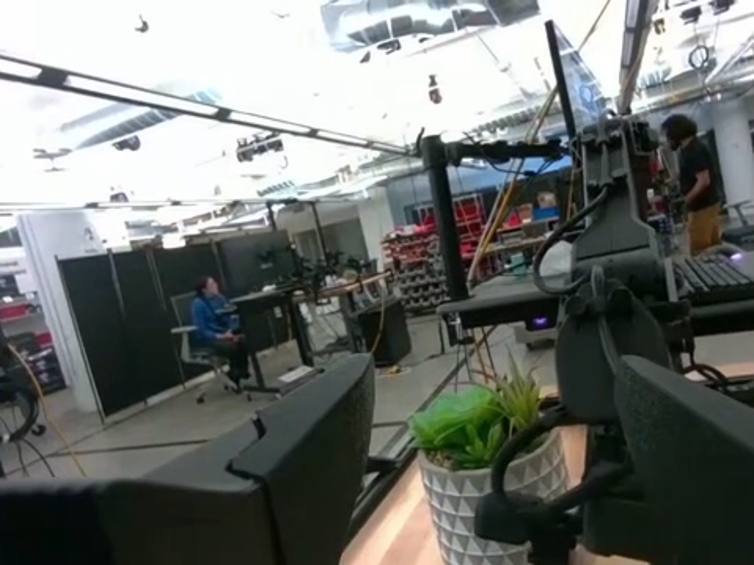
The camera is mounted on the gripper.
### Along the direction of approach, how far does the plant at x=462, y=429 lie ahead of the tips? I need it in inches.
11.7 in

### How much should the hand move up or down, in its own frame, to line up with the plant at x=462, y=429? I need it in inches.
8.9 in down

